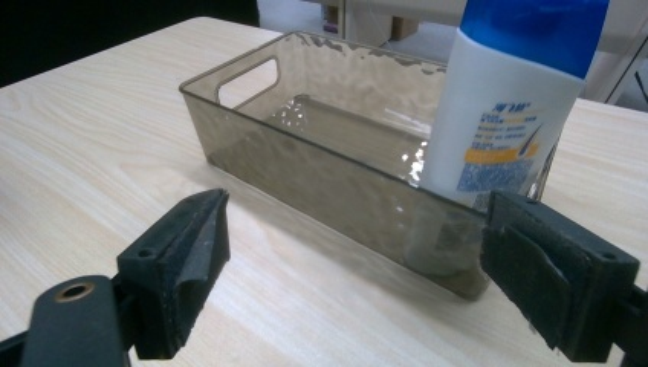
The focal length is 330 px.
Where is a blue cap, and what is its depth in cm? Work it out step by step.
Pixel: (537, 32)
Edges: (473, 38), (599, 38)
Span in the image = 599 - 473 = 126 px
Physical span ≈ 4.5 cm
Distance = focal length * physical span / span in the image = 330 * 4.5 / 126 = 11.8 cm
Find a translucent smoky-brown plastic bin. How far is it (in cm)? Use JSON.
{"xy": [306, 162], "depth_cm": 21.9}
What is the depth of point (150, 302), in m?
0.065
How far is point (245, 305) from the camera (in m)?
0.212
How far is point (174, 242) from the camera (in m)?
0.070
